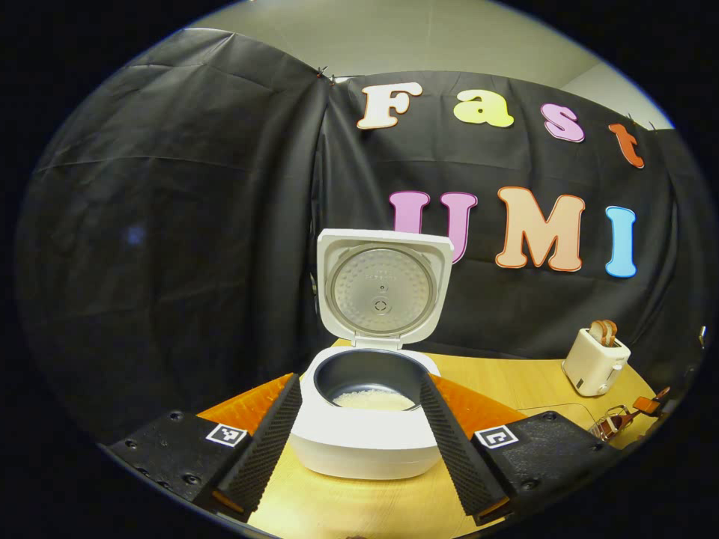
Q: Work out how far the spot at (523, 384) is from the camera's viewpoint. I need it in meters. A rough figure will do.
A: I'd estimate 0.48 meters.
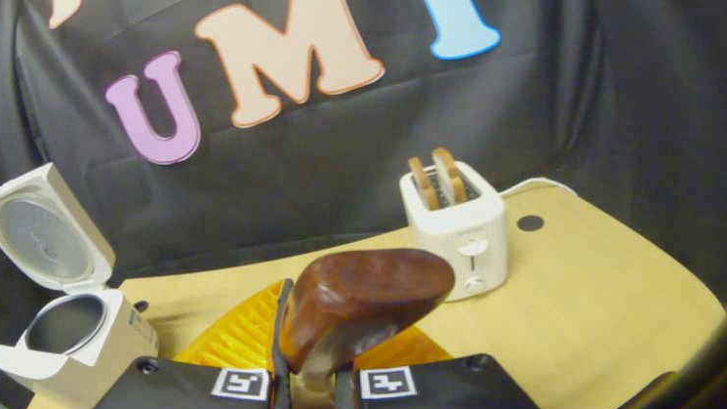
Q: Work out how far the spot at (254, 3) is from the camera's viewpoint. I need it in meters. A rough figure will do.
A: I'd estimate 0.53 meters.
